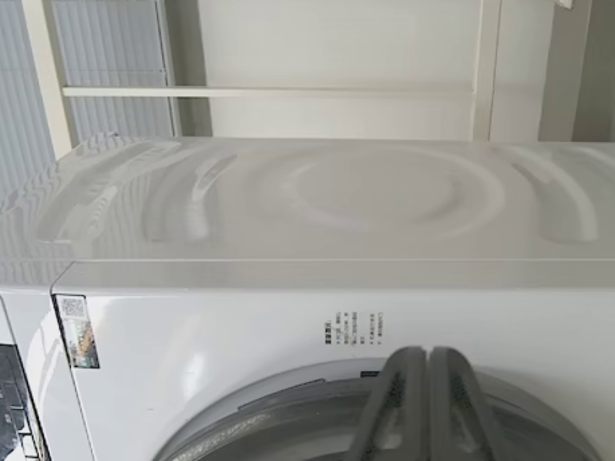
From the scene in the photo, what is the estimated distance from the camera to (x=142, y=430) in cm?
53.9

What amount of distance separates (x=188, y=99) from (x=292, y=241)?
2.576 feet

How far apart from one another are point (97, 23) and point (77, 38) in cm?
4.7

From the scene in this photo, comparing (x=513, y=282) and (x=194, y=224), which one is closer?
(x=513, y=282)

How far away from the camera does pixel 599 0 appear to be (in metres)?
1.029

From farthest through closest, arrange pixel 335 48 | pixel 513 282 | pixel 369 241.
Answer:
pixel 335 48 > pixel 369 241 > pixel 513 282

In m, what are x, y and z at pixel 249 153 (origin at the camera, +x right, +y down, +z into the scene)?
(-0.061, -0.084, 0.753)

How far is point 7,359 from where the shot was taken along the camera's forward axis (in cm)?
54.0

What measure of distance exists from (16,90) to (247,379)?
3.455 ft

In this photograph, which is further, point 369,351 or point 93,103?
point 93,103

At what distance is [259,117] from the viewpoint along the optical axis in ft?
4.137

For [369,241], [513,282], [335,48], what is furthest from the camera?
[335,48]

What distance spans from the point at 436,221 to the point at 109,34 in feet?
2.885

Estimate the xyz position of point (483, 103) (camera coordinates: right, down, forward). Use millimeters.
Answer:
(308, -221, 1128)

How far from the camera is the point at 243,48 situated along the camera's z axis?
121.4 cm

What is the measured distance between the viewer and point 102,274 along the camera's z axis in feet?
1.706

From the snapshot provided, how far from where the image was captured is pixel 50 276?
52.2 cm

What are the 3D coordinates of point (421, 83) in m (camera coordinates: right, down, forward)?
(0.211, -0.269, 1.204)

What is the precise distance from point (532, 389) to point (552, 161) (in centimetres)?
29.9

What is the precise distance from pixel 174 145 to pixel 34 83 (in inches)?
26.69

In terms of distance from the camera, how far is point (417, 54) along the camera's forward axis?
3.890 ft

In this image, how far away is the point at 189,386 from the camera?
0.518 m
